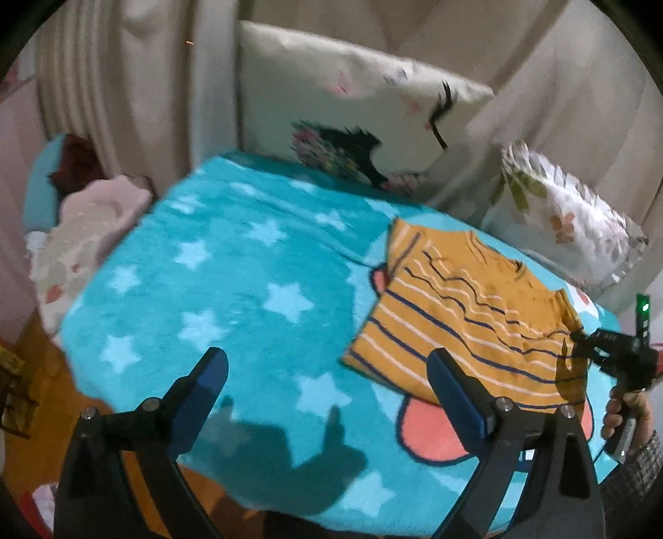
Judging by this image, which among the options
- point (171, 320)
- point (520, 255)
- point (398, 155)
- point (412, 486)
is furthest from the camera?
point (520, 255)

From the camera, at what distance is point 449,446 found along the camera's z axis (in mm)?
209

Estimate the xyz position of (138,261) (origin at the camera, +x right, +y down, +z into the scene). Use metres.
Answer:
(-0.273, -0.023, 0.292)

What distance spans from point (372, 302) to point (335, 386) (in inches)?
4.57

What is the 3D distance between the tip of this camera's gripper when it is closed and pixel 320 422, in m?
0.139

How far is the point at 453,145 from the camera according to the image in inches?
15.08

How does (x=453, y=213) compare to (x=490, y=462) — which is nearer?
(x=490, y=462)

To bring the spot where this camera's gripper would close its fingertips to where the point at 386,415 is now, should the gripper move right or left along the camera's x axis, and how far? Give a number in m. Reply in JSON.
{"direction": "right", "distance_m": 0.060}

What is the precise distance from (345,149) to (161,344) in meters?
0.379

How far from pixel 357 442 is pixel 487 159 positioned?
49.3 centimetres

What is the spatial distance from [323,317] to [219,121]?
0.450 meters

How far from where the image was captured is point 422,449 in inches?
8.18

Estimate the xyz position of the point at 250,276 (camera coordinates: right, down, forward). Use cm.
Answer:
(-9.8, -0.1, 30.9)

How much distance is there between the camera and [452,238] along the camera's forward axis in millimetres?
395

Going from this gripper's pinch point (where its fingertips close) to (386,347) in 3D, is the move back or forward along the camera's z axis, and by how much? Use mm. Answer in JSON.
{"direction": "forward", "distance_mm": 127}

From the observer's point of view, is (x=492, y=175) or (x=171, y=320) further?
(x=492, y=175)

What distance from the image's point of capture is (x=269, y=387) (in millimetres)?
234

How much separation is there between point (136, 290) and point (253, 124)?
14.12 inches

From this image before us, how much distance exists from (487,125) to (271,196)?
0.401 metres

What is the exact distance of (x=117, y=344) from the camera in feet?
0.722

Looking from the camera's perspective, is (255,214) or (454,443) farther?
(255,214)

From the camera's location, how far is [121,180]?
675mm

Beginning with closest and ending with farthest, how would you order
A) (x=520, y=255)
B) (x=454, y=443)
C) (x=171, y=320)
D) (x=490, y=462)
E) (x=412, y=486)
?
1. (x=490, y=462)
2. (x=412, y=486)
3. (x=454, y=443)
4. (x=171, y=320)
5. (x=520, y=255)

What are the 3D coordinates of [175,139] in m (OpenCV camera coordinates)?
(-0.367, -0.331, 0.464)

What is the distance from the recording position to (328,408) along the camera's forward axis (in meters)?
0.229

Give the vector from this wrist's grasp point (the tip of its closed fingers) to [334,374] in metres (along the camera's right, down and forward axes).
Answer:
(0.007, 0.066, 0.121)

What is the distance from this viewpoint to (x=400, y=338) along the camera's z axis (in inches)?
10.28
